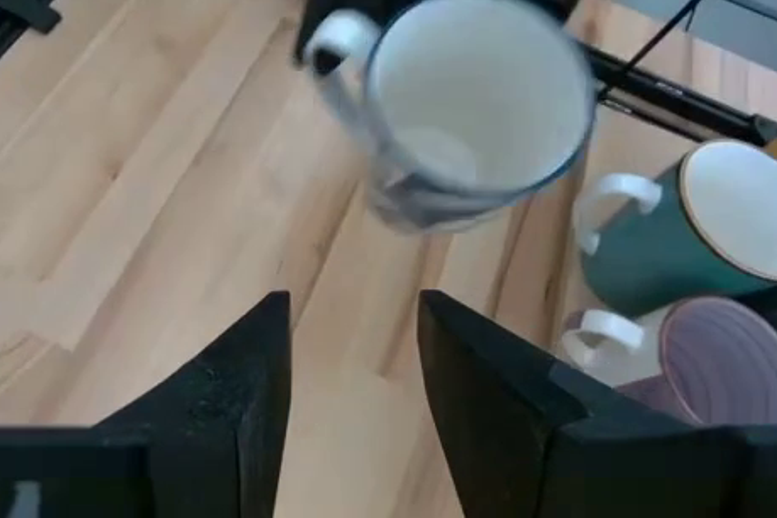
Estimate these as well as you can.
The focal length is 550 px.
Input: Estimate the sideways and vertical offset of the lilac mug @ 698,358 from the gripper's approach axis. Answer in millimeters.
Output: right: 203 / down: 123
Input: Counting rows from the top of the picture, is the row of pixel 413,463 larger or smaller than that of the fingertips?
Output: larger
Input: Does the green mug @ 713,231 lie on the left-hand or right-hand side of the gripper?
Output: right
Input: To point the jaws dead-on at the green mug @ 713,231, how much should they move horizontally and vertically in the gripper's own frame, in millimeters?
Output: right: 225 / down: 64
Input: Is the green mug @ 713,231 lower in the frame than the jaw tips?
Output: no
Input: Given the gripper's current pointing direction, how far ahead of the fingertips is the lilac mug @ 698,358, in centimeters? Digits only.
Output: 15.6
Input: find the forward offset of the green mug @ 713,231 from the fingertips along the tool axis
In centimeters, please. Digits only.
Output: 19.8
